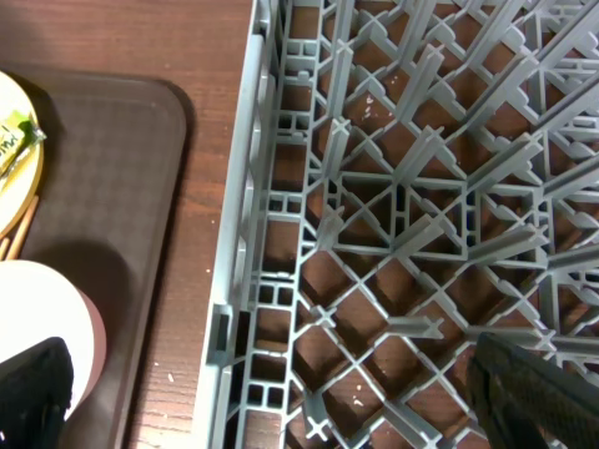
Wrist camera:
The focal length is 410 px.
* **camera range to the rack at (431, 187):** 31cm
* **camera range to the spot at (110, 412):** 28cm
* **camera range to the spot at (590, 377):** 27cm
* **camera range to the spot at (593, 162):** 26cm
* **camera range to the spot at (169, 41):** 35cm
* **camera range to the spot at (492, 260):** 27cm
